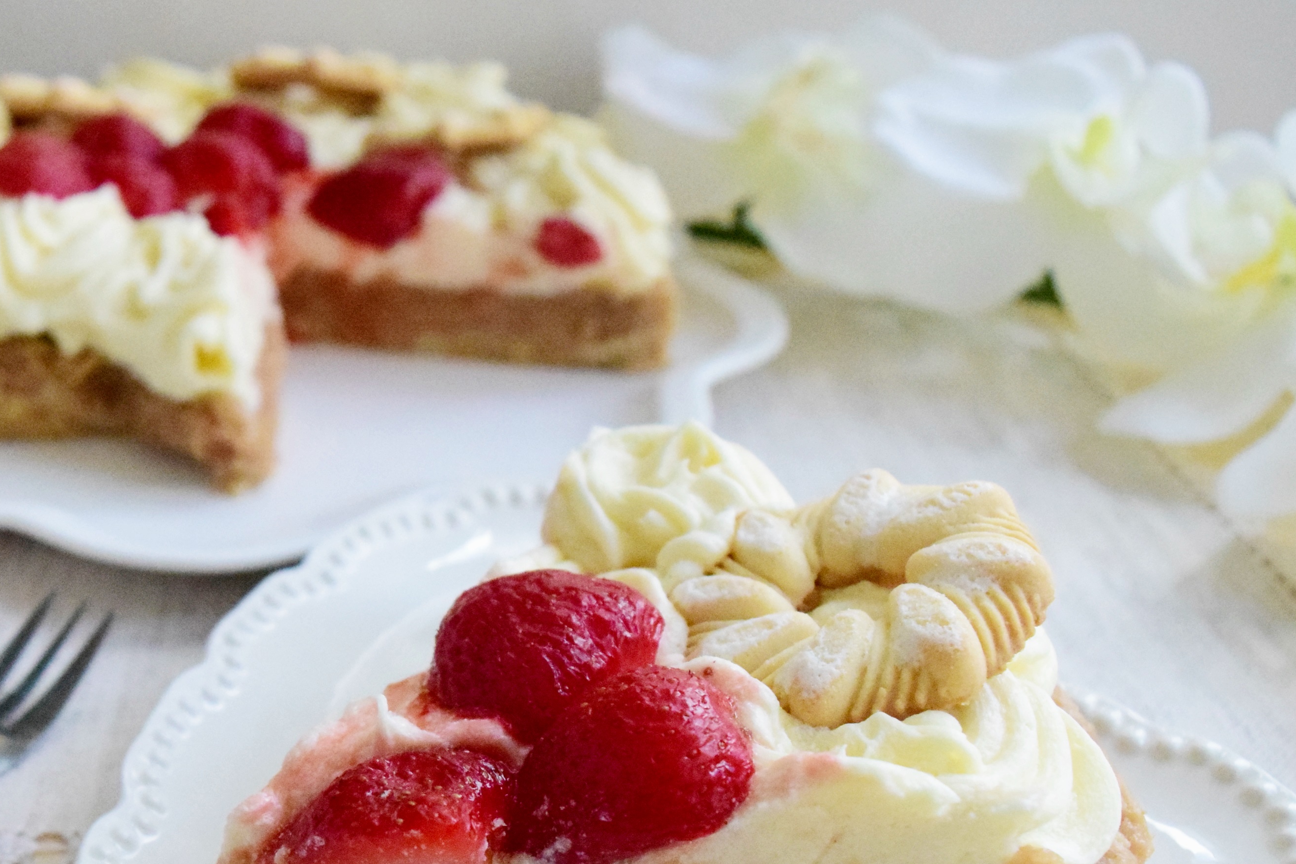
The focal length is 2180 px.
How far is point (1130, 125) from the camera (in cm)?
44.3
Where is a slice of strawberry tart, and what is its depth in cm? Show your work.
Position in the image: (707, 759)
Edges: (230, 818), (1065, 713)
Apparent span = √((1065 − 230)² + (818 − 713)²) = 842 px
Real span ≈ 11.7 cm
Distance = focal length × real span / apparent span = 2180 × 11.7 / 842 = 30.3 cm
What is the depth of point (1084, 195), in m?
0.44
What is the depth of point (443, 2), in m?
0.53
